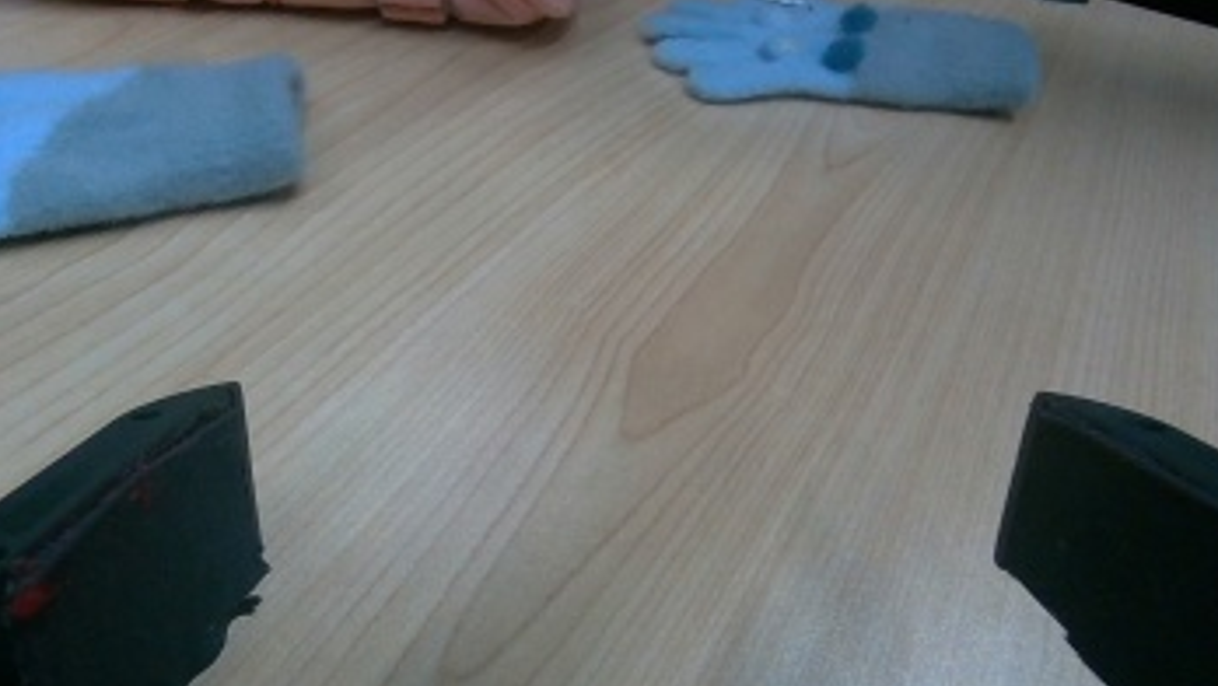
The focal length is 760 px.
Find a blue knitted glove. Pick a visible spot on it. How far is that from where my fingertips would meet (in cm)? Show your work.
Where the fingertips would meet: pixel (625, 432), depth: about 11.2 cm
Blue knitted glove: pixel (754, 47), depth: about 26.5 cm
Ahead = object depth - fingertip depth = 26.5 - 11.2 = 15.3 cm
Right of the fingertips: about 6.0 cm
Down from the fingertips: about -12.6 cm
Total distance = sqrt(ahead^2 + right^2 + down^2) = sqrt(15.3^2 + 6.0^2 + (-12.6)^2) = 20.7 cm
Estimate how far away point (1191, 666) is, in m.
0.066
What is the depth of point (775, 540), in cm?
13.7
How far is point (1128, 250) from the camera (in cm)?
21.4
